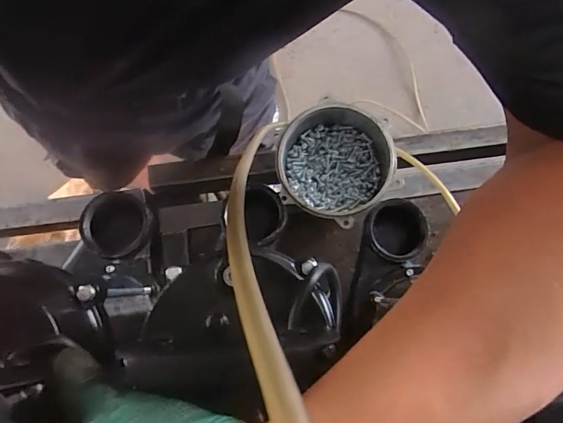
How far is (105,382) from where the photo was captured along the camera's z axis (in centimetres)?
22.7

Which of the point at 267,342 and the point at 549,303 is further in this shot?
the point at 549,303

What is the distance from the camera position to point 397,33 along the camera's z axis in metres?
1.236

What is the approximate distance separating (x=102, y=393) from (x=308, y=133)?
1.479 feet

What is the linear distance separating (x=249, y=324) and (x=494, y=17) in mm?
174

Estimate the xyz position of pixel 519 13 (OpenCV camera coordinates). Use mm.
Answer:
(105, -87, 178)

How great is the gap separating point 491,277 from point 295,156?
43.6 cm

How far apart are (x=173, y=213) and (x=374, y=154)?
30.6 cm

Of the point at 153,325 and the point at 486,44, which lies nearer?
the point at 486,44

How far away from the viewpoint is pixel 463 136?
595mm

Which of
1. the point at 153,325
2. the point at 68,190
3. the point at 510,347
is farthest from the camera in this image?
the point at 68,190

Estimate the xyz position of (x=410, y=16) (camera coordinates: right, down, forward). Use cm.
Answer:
(36.7, -55.5, 117.7)

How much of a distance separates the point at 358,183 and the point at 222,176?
197 millimetres

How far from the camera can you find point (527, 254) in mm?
178

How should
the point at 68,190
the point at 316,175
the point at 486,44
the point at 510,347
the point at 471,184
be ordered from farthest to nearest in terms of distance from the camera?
1. the point at 68,190
2. the point at 471,184
3. the point at 316,175
4. the point at 486,44
5. the point at 510,347

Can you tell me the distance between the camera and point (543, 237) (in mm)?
177

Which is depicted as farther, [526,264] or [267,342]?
[526,264]

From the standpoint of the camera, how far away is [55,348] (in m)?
0.252

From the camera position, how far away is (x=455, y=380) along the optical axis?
16.0 centimetres

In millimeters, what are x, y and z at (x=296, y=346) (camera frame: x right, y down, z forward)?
(9, 74, 245)

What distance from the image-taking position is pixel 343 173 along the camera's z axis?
1.953 ft

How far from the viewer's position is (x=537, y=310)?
0.550ft
